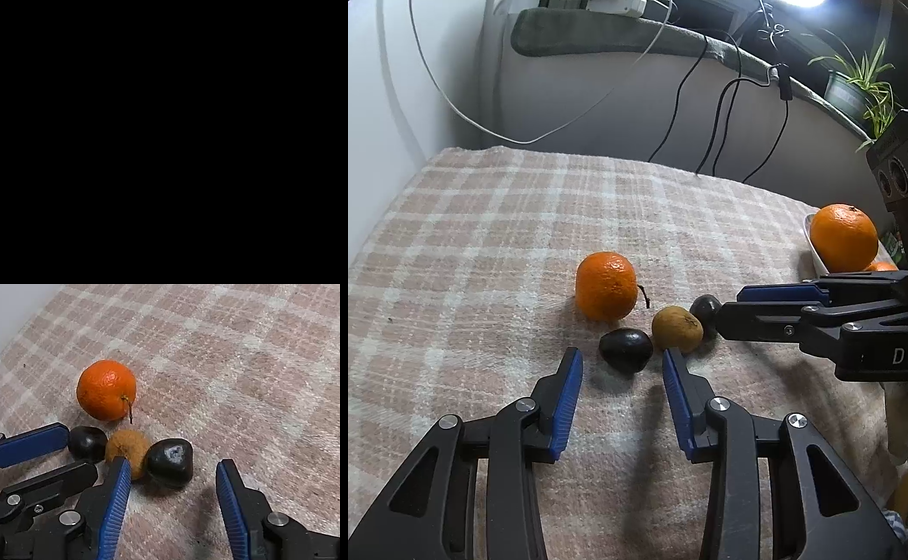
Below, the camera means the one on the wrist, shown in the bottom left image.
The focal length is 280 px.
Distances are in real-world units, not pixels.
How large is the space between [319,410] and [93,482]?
13.1 cm

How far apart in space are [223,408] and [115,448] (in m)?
0.064

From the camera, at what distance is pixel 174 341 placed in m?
0.191

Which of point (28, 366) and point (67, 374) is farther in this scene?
point (28, 366)

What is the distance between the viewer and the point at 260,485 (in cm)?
13.0

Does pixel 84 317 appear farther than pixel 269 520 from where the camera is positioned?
Yes

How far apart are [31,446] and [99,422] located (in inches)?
1.95

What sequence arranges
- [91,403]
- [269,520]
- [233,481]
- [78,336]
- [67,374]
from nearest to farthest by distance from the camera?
[269,520]
[233,481]
[91,403]
[67,374]
[78,336]

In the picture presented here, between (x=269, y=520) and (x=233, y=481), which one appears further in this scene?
(x=233, y=481)

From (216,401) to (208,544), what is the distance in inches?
3.12

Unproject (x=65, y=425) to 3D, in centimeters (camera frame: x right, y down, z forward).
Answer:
(-7.6, 0.4, 19.4)

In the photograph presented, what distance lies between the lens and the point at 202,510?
0.136 m

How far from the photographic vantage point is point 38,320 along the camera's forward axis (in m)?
0.282

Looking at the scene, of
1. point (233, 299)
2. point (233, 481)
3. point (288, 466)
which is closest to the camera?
point (233, 481)

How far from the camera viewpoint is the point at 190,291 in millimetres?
207

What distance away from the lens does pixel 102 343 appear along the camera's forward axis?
219 millimetres

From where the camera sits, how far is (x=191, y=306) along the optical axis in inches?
7.85

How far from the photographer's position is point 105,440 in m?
0.167

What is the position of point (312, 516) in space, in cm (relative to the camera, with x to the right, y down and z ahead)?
(6.7, 4.6, 11.4)

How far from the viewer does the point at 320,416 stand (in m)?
0.132

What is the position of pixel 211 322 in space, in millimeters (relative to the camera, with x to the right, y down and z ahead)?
(29, -69, 185)

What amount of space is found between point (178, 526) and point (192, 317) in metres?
0.144

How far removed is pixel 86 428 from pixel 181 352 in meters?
0.080
